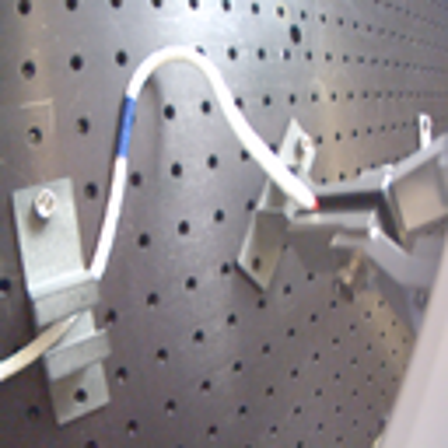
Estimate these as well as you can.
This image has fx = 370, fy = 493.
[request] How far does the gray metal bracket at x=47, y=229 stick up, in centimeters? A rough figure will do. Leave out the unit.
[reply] 3
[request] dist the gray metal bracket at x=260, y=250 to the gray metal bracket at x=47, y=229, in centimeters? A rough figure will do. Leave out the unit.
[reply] 14
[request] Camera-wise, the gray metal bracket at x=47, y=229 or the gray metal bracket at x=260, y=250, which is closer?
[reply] gray metal bracket at x=47, y=229
